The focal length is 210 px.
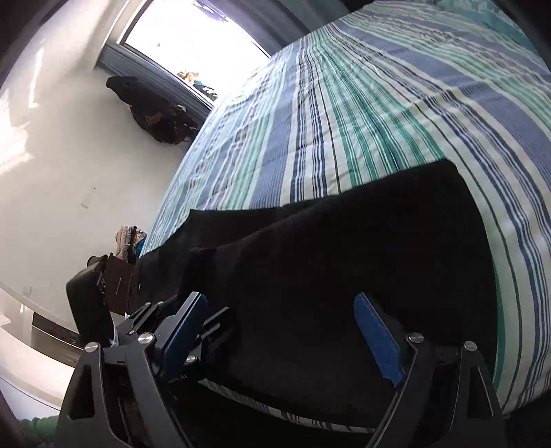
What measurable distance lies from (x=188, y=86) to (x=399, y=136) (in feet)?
10.164

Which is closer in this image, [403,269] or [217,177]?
[403,269]

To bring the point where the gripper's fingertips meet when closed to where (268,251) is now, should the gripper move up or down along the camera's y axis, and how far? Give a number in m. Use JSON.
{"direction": "up", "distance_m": 0.024}

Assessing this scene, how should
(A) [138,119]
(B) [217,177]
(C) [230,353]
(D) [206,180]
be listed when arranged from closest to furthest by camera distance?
1. (C) [230,353]
2. (B) [217,177]
3. (D) [206,180]
4. (A) [138,119]

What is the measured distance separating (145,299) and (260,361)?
33.6cm

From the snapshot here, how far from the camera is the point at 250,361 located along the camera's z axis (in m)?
0.154

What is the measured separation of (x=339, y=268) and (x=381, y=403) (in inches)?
3.77

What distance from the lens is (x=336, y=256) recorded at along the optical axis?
14.5 centimetres

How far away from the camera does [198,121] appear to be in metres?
2.275

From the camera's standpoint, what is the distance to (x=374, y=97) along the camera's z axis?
236mm

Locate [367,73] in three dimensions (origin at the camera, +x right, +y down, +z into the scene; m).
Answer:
(0.167, -0.310, 0.286)

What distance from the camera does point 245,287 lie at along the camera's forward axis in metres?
0.191

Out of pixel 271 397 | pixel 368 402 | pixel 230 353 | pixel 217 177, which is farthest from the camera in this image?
pixel 217 177

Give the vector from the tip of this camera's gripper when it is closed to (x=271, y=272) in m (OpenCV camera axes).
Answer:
(-0.007, -0.007, 0.047)

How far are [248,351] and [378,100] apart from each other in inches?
13.23

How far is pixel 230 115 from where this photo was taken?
0.750 metres

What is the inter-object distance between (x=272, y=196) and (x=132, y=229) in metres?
1.817

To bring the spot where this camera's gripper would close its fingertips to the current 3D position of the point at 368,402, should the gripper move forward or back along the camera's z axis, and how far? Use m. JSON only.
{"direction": "back", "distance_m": 0.041}

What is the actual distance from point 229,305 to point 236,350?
1.81 inches

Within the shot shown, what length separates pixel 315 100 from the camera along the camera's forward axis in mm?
338

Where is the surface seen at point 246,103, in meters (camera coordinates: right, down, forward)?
(-0.124, -0.511, 0.691)

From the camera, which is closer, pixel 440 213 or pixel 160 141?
pixel 440 213

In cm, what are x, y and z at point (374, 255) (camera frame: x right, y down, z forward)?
(6.2, 1.2, 12.8)

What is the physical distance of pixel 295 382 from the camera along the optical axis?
123mm

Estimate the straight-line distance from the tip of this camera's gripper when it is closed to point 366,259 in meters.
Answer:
0.061

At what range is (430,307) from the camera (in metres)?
0.093

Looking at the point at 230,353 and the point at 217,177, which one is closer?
the point at 230,353
